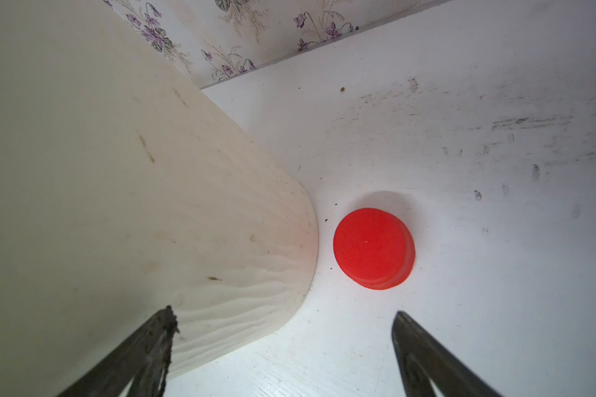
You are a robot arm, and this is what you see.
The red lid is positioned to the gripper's right.
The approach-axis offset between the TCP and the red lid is 9.7 cm.
